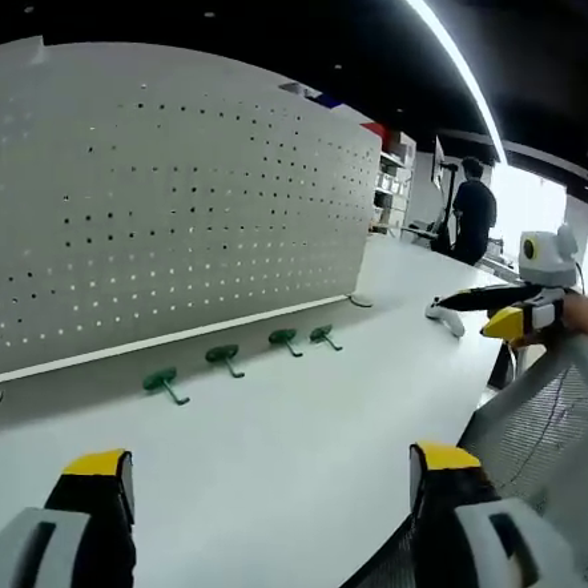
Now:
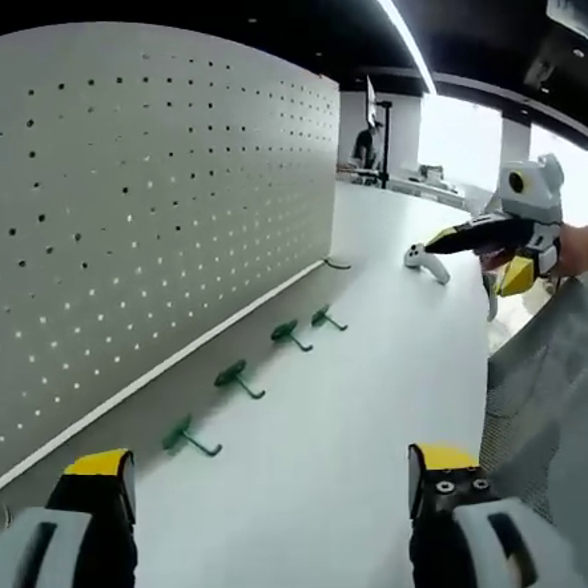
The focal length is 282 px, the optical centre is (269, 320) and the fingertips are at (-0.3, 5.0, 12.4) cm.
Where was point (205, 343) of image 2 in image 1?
[213, 332]
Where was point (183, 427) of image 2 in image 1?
[165, 376]
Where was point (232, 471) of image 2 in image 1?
[195, 424]
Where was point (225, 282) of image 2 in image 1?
[243, 285]
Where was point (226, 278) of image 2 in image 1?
[245, 282]
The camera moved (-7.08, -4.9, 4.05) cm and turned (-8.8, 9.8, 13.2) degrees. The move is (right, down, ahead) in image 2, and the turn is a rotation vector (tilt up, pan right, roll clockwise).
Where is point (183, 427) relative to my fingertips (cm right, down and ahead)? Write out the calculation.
Match in image 1: (165, 376)
Lens distortion: large, but it mostly cancels out here
With the camera's turn undone = (165, 376) rotated by (8.8, -9.8, -13.2) degrees = (122, 364)
Parallax in y = 364 - 427 = -63 px
Pixels from centre = 364 - 320 = 44 px
Depth = (focal length * move down - pixels from centre * move ahead) / parallax = (282 * (-4.9) - 44 * 4.05) / (-63) = (-1381.8 - 178.2) / (-63) = -1560 / (-63) = 24.8 cm
Right of the camera: about -8.2 cm
Down from the camera: about 10.2 cm
From the fingertips = (right, down, depth) - fingertips = (-8.2, 10.2, 24.8) - (-0.3, 5.0, 12.4) = (-7.9, 5.2, 12.4) cm
Between the fingers? no
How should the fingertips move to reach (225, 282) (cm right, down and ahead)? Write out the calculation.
Match in image 1: (243, 285)
Lens distortion: small
With the camera's turn undone = (243, 285) rotated by (8.8, -9.8, -13.2) degrees = (179, 251)
Parallax in x = 179 - 225 = -46 px
Pixels from centre = 179 - 269 = -90 px
Depth = (focal length * move right - pixels from centre * move ahead) / parallax = (282 * (-7.08) - (-90) * 4.05) / (-46) = (-1996.56 - (-364.5)) / (-46) = -1632.06 / (-46) = 35.5 cm
Right of the camera = (x - centre x) * depth / focal length = (225 - 269) * 35.5 / 282 = -5.5 cm
Down from the camera = (y - centre y) * depth / focal length = (282 - 320) * 35.5 / 282 = -4.8 cm
From the fingertips = (right, down, depth) - fingertips = (-5.5, -4.8, 35.5) - (-0.3, 5.0, 12.4) = (-5.2, -9.8, 23.1) cm
Between the fingers? no
